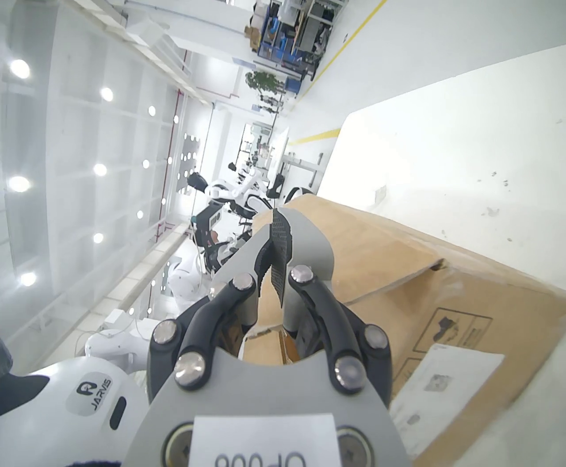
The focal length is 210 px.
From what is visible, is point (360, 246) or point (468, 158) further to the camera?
point (468, 158)

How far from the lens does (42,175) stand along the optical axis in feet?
9.689

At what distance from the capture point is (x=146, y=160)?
560.0 centimetres

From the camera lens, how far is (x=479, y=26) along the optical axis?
89.5 centimetres

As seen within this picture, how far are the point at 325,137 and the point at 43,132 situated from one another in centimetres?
404.1

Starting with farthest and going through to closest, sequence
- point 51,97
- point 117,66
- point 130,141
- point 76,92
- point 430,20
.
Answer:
point 130,141
point 117,66
point 76,92
point 51,97
point 430,20

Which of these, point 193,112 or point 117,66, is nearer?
point 117,66

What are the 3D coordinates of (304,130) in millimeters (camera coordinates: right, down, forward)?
(572, -1845, 4108)

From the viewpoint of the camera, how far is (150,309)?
584.7 centimetres

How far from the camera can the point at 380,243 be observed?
13.9 centimetres

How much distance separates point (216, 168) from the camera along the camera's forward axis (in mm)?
6813

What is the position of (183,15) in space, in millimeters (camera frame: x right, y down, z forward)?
(-1944, -4472, 4194)

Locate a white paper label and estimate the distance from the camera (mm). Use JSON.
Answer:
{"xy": [442, 384], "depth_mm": 130}

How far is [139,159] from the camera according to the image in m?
5.322

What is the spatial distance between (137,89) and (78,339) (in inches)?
211.81

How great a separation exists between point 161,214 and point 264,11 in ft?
19.948

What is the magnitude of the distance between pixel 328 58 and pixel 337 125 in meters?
2.227

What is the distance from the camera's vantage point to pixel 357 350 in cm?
6.1
